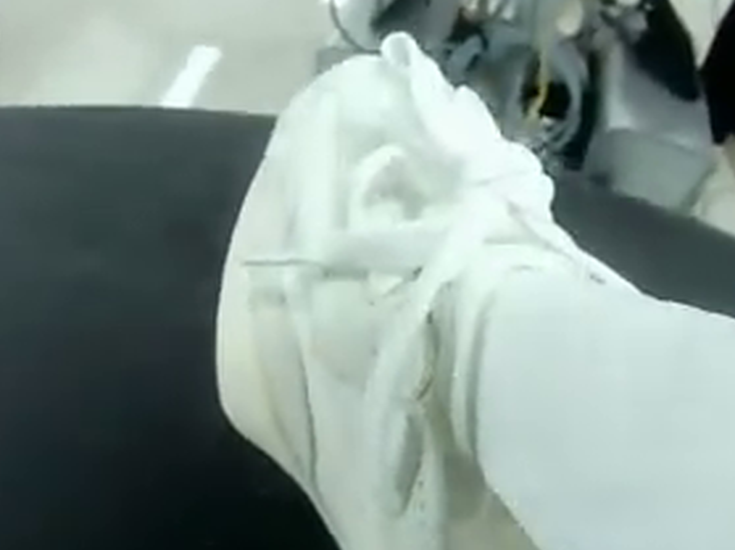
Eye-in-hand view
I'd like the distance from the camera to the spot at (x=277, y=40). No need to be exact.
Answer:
58 inches
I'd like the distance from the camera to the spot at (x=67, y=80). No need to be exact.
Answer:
58 inches
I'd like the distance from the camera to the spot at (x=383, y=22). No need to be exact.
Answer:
39 inches
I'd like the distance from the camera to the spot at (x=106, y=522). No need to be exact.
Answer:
8 inches
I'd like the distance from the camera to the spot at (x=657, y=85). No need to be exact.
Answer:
38 inches
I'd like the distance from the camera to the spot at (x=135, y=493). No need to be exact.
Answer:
9 inches
